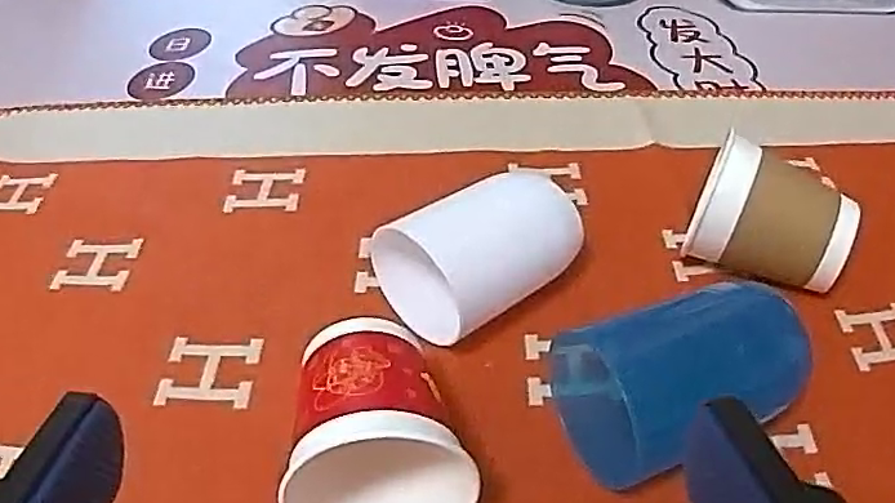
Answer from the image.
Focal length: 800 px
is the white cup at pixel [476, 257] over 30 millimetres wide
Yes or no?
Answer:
Yes
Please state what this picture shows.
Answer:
The picture shows four cups lying on their sides on an orange cloth patterned with pale letter H shapes, with the tips of two dark gripper fingers visible at the bottom.
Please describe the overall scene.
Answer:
Four cups in differing colours lie on their sides on an orange cloth with a repeating pale H pattern and a cream border. Behind the cloth is a pale surface printed with Chinese characters in white and dark red. Two dark gripper fingers extend into view from the lower edge.
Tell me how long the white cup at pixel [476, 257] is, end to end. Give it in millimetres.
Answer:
Taking its longest dimension, the white cup at pixel [476, 257] measures about 107 millimetres.
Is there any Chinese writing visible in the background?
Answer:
Yes, Chinese characters are visible in the background.
